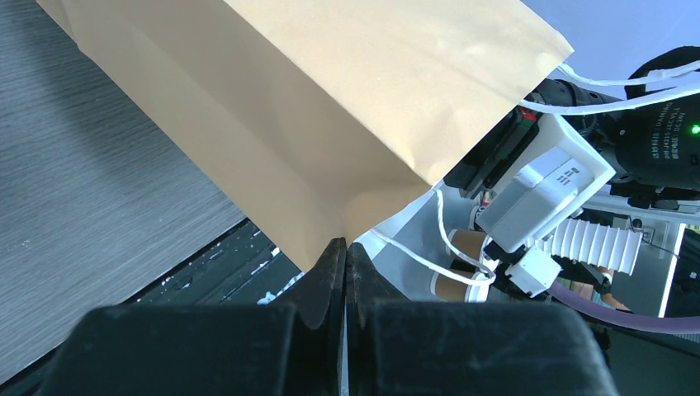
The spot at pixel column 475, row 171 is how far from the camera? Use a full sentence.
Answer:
Seen from the camera, the spot at pixel column 475, row 171 lies at a depth of 215 millimeters.
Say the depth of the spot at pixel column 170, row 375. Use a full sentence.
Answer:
The spot at pixel column 170, row 375 lies at roughly 30 millimeters from the camera.
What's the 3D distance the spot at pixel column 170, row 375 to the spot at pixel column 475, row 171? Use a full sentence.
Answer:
Between the spot at pixel column 170, row 375 and the spot at pixel column 475, row 171, the distance is 208 millimeters.
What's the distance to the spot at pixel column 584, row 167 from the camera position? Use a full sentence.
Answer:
The spot at pixel column 584, row 167 sits 167 millimeters from the camera.
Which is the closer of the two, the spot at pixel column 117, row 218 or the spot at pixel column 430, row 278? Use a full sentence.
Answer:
Measured from the camera, the closer of the spot at pixel column 117, row 218 and the spot at pixel column 430, row 278 is the spot at pixel column 117, row 218.
